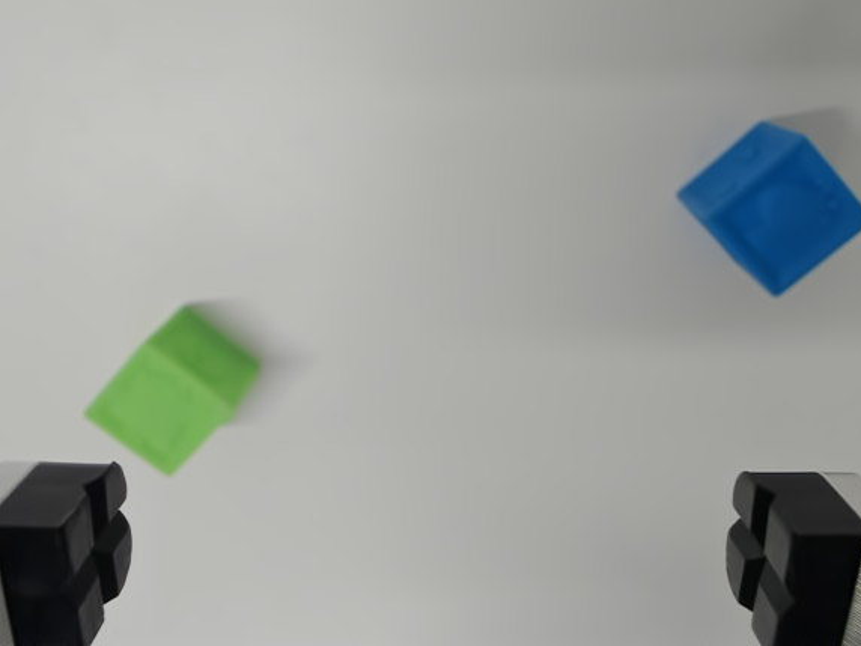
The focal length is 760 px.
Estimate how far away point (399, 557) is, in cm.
46.6
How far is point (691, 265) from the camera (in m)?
0.405
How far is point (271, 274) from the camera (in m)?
0.412
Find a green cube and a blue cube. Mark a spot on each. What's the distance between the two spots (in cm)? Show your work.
Green cube: at (184, 383), depth: about 37.9 cm
Blue cube: at (775, 205), depth: about 34.4 cm
Offset in the image plane: about 29.0 cm
Depth offset = 37.9 - 34.4 = 3.5 cm
Straight-line distance = sqrt(offset in the image plane^2 + depth offset^2) = sqrt(29.0^2 + 3.5^2) = 29.2 cm
